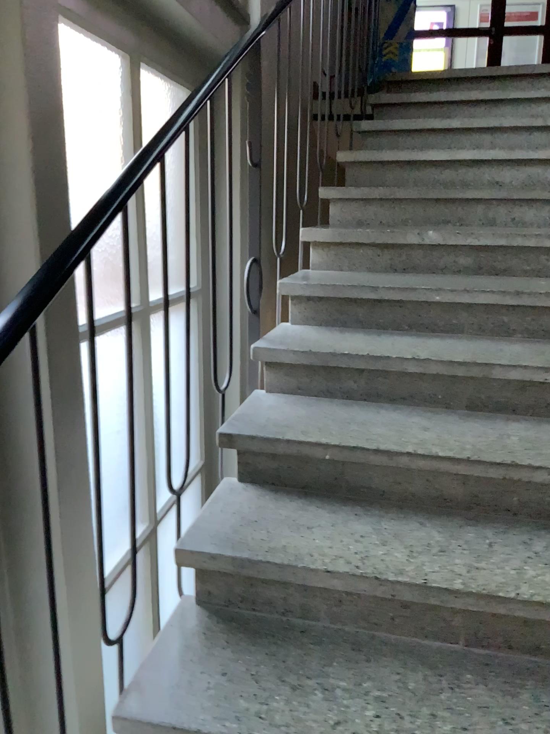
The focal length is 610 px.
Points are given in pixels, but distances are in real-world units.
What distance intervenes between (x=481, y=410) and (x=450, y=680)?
80 cm

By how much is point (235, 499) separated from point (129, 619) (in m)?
0.41

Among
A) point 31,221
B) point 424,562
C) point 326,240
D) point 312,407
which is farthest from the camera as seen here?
point 326,240

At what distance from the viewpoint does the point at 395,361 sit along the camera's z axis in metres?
1.82

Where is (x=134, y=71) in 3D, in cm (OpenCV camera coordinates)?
(-45, -94, 193)

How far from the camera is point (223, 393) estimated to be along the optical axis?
3.02m

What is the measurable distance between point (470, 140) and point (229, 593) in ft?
7.95

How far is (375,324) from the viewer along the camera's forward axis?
213 centimetres

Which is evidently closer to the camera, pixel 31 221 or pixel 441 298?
pixel 31 221

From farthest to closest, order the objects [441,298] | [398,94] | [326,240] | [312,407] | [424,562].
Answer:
1. [398,94]
2. [326,240]
3. [441,298]
4. [312,407]
5. [424,562]

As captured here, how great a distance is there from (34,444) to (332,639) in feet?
2.56

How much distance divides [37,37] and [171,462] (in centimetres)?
167

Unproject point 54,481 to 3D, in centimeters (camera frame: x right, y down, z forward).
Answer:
(-48, 25, 133)

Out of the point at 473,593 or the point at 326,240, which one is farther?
the point at 326,240

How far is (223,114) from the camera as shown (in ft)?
8.83

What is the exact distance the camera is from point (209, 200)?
8.91ft

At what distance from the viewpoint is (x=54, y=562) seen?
4.14 feet

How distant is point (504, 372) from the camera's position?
1.76 metres

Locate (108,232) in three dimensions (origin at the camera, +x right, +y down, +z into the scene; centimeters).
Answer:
(-45, -37, 167)

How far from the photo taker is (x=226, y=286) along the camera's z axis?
9.48 feet

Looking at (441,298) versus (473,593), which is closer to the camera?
(473,593)

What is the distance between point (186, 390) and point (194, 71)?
4.28 ft

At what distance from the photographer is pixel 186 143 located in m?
2.56
